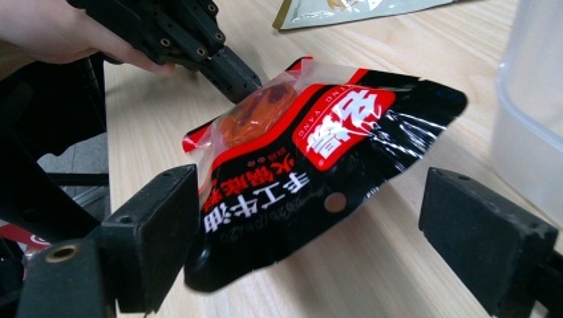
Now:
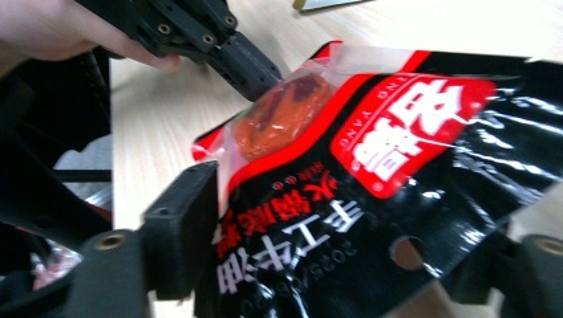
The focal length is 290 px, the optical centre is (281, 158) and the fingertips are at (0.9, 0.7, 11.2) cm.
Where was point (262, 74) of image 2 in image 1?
[245, 82]
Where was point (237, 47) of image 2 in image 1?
[224, 58]
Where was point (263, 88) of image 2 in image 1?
[245, 92]
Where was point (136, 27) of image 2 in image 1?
[141, 39]
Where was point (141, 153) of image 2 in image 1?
[135, 147]
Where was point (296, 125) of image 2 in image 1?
[268, 121]
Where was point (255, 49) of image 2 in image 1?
[240, 61]
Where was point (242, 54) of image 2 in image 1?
[229, 65]
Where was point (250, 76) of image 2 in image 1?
[235, 82]
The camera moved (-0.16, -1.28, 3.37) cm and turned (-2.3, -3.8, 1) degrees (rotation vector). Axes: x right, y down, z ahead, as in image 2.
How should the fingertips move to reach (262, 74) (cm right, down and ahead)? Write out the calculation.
Same point in image 1: (245, 82)
Lens distortion: small
Without the rotation = (245, 82) rotated by (2.3, 3.8, -1) degrees = (263, 70)
Shift in y = 70 − 74 = -4 px, too small to triangulate
Depth ≈ 16.9 cm
Right of the camera = (x − centre x) × depth / focal length = (262 − 281) × 16.9 / 290 = -1.1 cm
Down from the camera = (y − centre y) × depth / focal length = (74 − 158) × 16.9 / 290 = -4.9 cm
Offset = (right, down, depth) − fingertips = (-1.1, -4.9, 16.9) − (0.9, 0.7, 11.2) = (-2.0, -5.6, 5.7) cm
Between the fingers? no
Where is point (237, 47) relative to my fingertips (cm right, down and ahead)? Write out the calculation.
Same point in image 1: (224, 58)
Lens distortion: small
Without the rotation = (224, 58) rotated by (2.3, 3.8, -1) degrees = (241, 47)
Shift in x = 241 − 237 = 4 px, too small to triangulate
Depth ≈ 16.4 cm
Right of the camera = (x − centre x) × depth / focal length = (237 − 281) × 16.4 / 290 = -2.5 cm
Down from the camera = (y − centre y) × depth / focal length = (47 − 158) × 16.4 / 290 = -6.3 cm
Offset = (right, down, depth) − fingertips = (-2.5, -6.3, 16.4) − (0.9, 0.7, 11.2) = (-3.4, -7.0, 5.2) cm
Between the fingers? no
